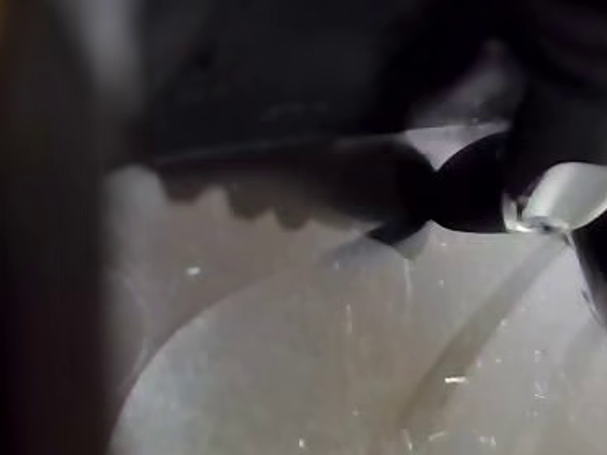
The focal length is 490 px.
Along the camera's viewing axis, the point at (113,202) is 8.4 cm out.
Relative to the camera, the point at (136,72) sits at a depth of 11.3 cm.
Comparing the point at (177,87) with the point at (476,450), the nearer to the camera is the point at (476,450).
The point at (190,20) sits 10.4 cm from the camera.
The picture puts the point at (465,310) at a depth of 11.6 cm.
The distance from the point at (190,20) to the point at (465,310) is 8.6 cm.
